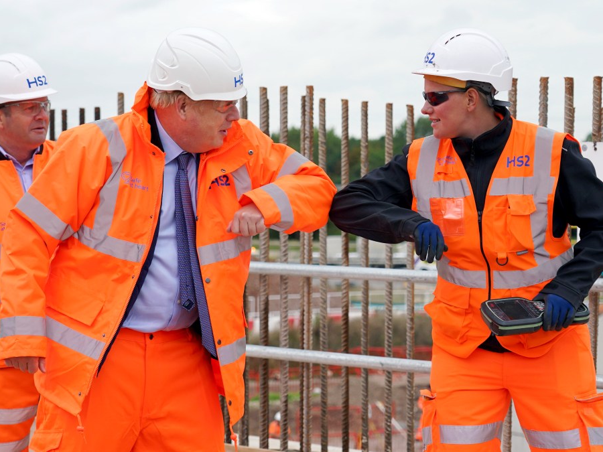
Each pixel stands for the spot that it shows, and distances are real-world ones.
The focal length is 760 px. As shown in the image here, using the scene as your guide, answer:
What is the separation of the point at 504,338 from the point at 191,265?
1.40m

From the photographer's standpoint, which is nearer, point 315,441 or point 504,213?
point 504,213

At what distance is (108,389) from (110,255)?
561 mm

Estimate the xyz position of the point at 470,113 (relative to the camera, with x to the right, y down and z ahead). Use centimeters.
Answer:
(79, -53, 356)

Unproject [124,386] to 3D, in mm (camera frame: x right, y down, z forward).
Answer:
(-741, 672, 3191)

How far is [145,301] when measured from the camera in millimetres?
3202

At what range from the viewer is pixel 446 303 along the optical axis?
3.57 m

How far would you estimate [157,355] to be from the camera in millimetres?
3248

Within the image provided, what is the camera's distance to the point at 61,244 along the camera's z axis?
3.25 meters

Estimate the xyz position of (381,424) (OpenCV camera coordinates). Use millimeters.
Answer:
(4070, 10115, 38681)

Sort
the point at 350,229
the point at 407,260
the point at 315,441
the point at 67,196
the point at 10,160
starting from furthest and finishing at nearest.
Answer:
the point at 315,441 → the point at 407,260 → the point at 10,160 → the point at 350,229 → the point at 67,196

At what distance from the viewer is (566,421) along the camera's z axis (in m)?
3.32

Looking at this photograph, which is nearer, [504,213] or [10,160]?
[504,213]

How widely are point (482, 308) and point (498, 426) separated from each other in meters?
0.63

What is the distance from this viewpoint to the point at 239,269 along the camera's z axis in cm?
335

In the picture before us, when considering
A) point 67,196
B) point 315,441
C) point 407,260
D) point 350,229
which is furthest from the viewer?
point 315,441

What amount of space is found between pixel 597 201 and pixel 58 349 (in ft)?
7.79

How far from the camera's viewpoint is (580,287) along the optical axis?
10.7ft

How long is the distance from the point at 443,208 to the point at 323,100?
2.46 metres

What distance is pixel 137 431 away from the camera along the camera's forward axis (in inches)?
128

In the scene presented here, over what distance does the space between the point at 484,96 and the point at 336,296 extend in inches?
2127

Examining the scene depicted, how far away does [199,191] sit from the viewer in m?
3.27

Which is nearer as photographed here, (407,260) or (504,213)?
(504,213)
